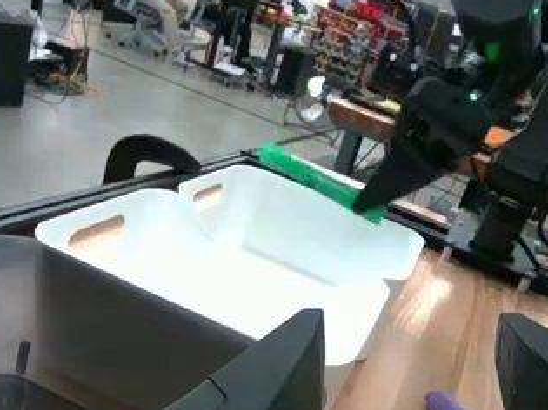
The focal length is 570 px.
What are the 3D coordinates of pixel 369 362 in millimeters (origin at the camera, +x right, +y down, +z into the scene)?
(73, 121, 420)

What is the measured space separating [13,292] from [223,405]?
323 mm

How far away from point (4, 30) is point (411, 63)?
3.40 metres

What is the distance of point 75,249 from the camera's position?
37.1 cm

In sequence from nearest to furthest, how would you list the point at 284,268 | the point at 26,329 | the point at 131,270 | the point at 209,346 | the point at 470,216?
the point at 209,346 → the point at 26,329 → the point at 131,270 → the point at 284,268 → the point at 470,216

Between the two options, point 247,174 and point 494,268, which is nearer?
point 247,174

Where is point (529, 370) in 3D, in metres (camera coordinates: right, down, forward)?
(0.041, 0.027, 0.084)

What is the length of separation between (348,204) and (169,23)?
4436 mm

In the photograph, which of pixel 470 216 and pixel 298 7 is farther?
pixel 298 7

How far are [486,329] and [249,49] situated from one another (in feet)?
14.54

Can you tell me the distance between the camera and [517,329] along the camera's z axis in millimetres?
92

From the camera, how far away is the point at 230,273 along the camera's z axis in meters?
0.49

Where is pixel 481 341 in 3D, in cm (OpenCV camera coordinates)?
(19.1, 12.6, 49.0)

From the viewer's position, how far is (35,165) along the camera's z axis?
9.473 feet

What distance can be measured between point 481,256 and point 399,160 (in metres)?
0.33

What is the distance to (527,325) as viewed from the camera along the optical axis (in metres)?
0.09

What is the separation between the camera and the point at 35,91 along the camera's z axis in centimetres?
398.1

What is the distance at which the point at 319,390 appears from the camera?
9.3cm

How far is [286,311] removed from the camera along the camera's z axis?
1.492 ft

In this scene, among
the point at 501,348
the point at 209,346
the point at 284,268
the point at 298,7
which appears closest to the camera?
the point at 501,348

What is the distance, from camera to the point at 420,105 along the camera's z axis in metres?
0.40

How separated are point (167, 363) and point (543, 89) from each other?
1.789 feet

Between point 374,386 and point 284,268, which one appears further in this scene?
point 284,268
